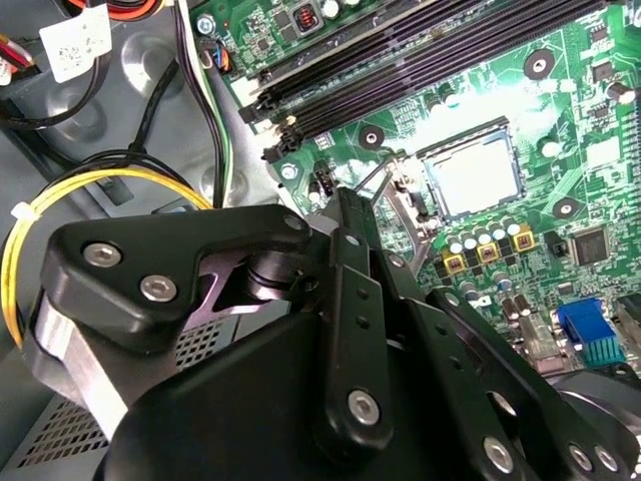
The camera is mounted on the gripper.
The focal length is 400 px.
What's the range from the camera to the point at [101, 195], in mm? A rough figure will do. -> About 227 millimetres.
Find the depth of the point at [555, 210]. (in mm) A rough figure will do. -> About 201 millimetres.
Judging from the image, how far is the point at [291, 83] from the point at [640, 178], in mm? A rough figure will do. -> About 172 millimetres.
